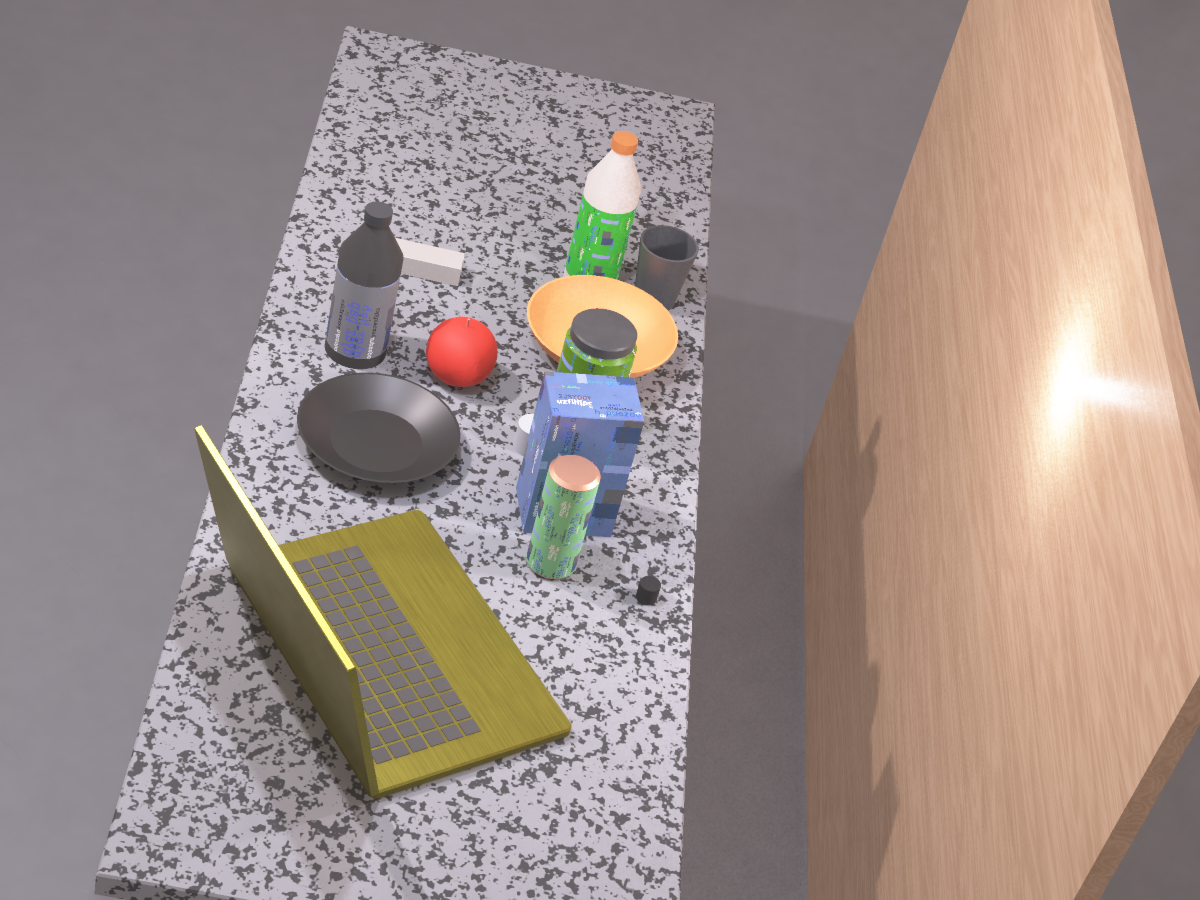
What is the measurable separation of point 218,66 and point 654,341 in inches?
65.41

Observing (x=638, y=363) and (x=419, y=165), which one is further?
(x=419, y=165)

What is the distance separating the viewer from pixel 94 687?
2872 mm

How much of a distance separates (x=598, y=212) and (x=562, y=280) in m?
0.091

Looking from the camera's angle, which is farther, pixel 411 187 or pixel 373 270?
pixel 411 187

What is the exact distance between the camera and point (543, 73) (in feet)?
9.944

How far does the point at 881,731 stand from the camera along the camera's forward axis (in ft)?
8.635

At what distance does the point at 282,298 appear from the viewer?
2.558 metres

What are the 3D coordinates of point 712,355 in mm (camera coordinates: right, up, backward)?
(184, 155, -3654)

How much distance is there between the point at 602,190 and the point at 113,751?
37.07 inches

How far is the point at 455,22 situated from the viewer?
4.262 metres

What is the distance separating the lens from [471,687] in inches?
84.92

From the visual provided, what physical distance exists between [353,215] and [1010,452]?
2.864ft

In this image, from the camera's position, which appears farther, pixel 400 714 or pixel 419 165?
pixel 419 165

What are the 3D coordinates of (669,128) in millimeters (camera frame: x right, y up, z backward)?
(93, 432, -2993)

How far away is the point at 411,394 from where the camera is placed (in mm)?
2451

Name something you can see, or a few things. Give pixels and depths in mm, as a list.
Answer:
- can [563,516]: 2244 mm
- bottle [606,212]: 2599 mm

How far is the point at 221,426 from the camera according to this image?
3287 millimetres
